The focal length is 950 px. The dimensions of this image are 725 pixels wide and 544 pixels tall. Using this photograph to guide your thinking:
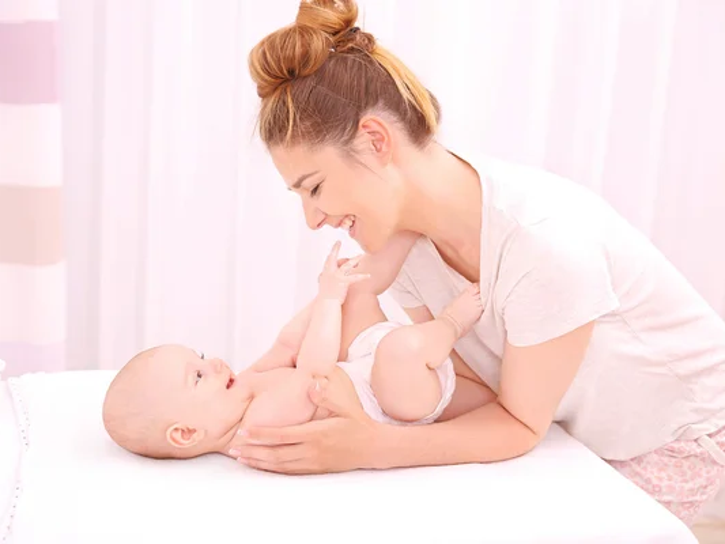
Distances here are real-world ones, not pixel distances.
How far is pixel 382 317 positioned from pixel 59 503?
2.39ft

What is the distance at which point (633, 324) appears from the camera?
67.2 inches

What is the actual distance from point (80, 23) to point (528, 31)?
1196 mm

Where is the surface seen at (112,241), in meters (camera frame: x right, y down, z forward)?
(-0.66, -0.08, 2.48)

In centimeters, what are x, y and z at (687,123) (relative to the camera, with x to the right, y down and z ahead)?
(96, -44, 279)

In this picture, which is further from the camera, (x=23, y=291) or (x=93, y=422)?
(x=23, y=291)

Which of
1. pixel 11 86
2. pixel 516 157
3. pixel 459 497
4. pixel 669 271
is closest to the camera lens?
pixel 459 497

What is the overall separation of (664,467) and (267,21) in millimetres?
1469

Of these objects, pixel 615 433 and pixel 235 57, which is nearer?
pixel 615 433

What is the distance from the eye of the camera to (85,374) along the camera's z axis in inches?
76.0

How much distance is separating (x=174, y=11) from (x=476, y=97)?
84 centimetres

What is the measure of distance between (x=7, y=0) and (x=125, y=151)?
46 centimetres

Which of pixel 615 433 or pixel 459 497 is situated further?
pixel 615 433

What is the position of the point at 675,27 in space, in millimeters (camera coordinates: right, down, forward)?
(898, -701, 2726)

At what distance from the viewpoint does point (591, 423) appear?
5.90ft

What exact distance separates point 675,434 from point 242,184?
1.29 m

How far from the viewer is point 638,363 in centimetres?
173

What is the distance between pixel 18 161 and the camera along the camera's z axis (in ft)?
7.39

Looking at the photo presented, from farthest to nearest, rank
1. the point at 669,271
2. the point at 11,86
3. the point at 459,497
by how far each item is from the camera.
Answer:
the point at 11,86, the point at 669,271, the point at 459,497

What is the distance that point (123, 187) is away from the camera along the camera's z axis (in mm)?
2474

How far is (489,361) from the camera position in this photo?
6.05 ft

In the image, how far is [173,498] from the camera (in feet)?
4.63

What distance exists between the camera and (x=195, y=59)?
245 cm
